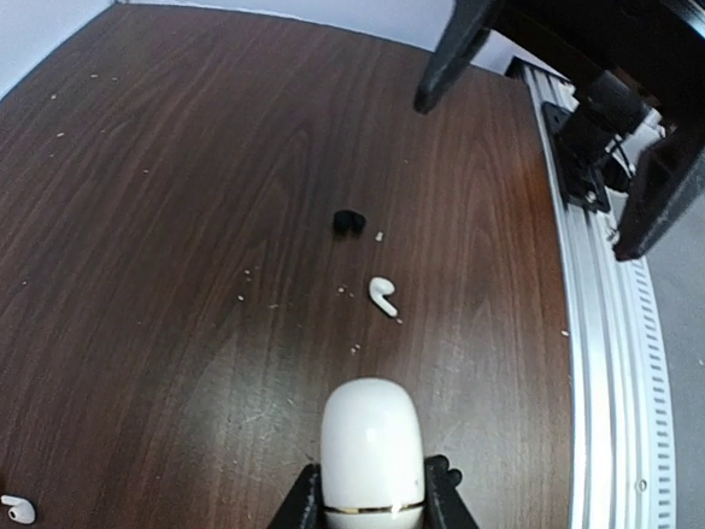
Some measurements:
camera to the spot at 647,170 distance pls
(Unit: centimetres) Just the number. 13.4
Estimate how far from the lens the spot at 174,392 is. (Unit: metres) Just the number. 0.245
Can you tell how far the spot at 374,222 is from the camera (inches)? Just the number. 13.6
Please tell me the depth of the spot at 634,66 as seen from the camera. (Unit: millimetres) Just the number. 126
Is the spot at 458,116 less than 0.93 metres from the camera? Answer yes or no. Yes
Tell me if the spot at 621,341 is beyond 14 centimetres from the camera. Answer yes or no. Yes
